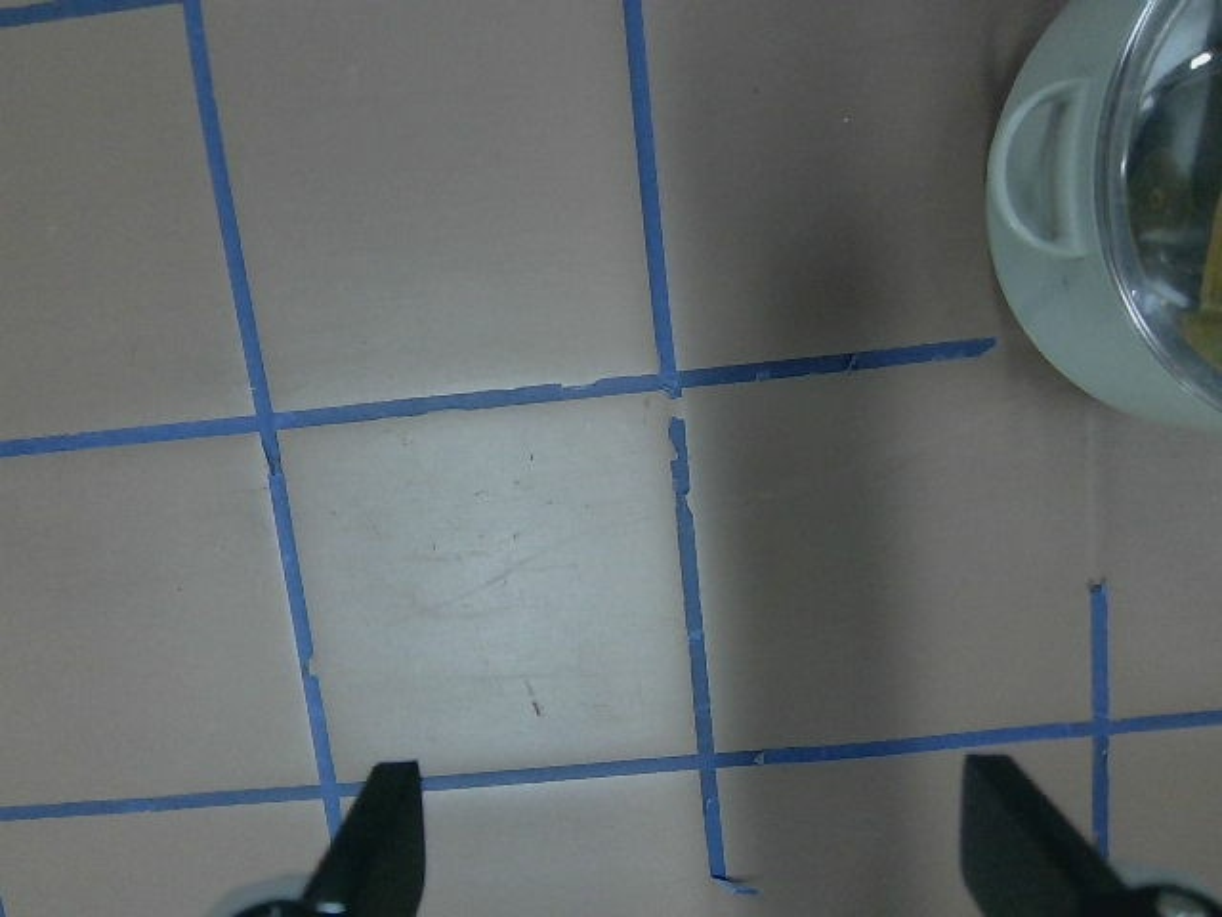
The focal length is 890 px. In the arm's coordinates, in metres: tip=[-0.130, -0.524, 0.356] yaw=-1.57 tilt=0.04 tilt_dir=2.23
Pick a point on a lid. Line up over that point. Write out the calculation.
Lid: at (1159, 151)
Going straight down, the gripper lands at: (659, 477)
Offset right in the image ~ 0.249 m
Offset up in the image ~ 0.167 m
Image right, in the arm's axes = (cos(yaw), sin(yaw)) = (cos(-1.57), sin(-1.57)) = (0.001, -1.000)
Image up, in the arm's axes = (-sin(yaw), cos(yaw)) = (1.000, 0.001)
Move = offset right * image right + offset up * image up = 0.249 * (0.001, -1.000) + 0.167 * (1.000, 0.001) = (0.167, -0.249) m
Goal = tip + move = (-0.130, -0.524) + (0.167, -0.249) = (0.037, -0.773) m
Length of the move = sqrt(0.167**2 + (-0.249)**2) = 0.300 m
Lined up before moving (within 0.02 m)? 0.300 >= 0.02, so no
